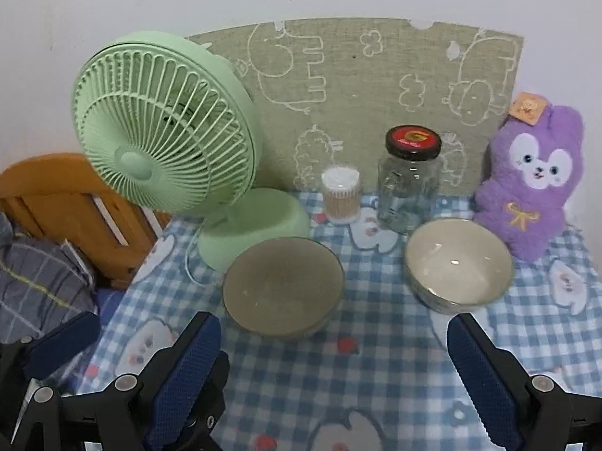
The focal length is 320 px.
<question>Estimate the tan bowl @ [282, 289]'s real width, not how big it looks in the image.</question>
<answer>12.8 centimeters.</answer>
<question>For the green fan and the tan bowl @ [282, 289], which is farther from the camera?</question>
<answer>The tan bowl.</answer>
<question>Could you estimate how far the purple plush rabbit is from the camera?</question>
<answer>34.2 centimeters.</answer>
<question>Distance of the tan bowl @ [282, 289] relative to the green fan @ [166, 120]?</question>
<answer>22.3 centimeters.</answer>
